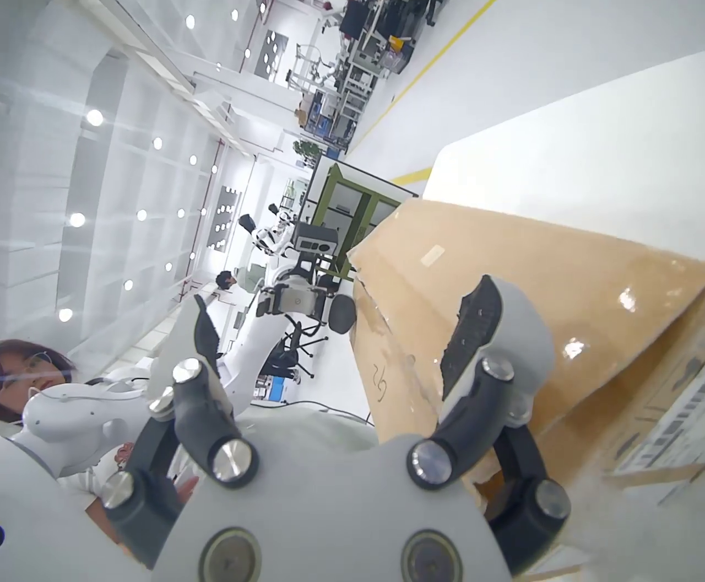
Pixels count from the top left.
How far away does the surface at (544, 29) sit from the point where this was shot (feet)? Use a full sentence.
The distance between the lens and the surface at (544, 29) is 4.0 feet.
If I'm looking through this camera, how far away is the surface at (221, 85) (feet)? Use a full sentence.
The camera sees the surface at (221, 85) at a depth of 16.3 feet.
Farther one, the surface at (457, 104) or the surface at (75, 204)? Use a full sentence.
Between the surface at (75, 204) and the surface at (457, 104), the one that lies farther from the camera is the surface at (75, 204).
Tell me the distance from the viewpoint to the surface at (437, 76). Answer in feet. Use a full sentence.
From the viewpoint of this photo, the surface at (437, 76) is 7.8 feet away.
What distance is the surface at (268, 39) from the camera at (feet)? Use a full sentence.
The distance from the camera to the surface at (268, 39) is 17.7 feet.
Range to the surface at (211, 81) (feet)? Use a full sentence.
Along the camera's viewing axis, the surface at (211, 81) is 16.2 feet out.
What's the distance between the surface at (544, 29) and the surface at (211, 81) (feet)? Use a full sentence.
The surface at (544, 29) and the surface at (211, 81) sit about 19.0 feet from each other.
